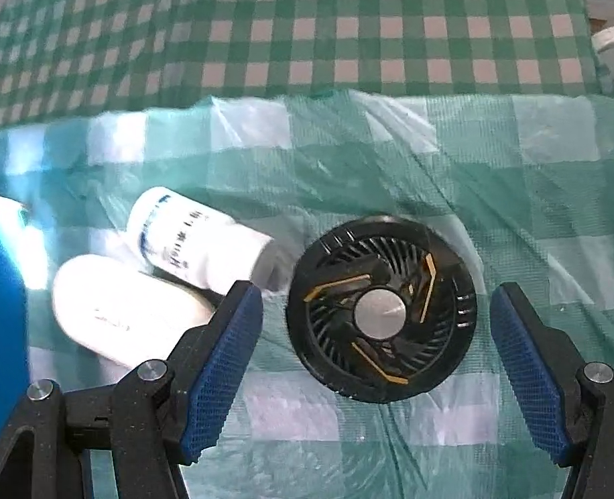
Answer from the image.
Need depth of the point at [261, 140] from the camera.
[A] 249 millimetres [B] 154 millimetres [C] 652 millimetres [D] 403 millimetres
-> [B]
Estimate the distance between the camera and the point at [80, 48].
[A] 1113 millimetres [B] 321 millimetres [C] 598 millimetres
-> [C]
So is the point at [275, 418] further from the camera than 80 millimetres, would you say?
[A] Yes [B] No
-> [A]
Is the point at [218, 159] more in the foreground than the point at [149, 49]?
[A] Yes [B] No
-> [A]
Taking depth into account, what's the distance between the point at [218, 159] and the point at [80, 48]?
[A] 660 millimetres [B] 1129 millimetres
-> [A]
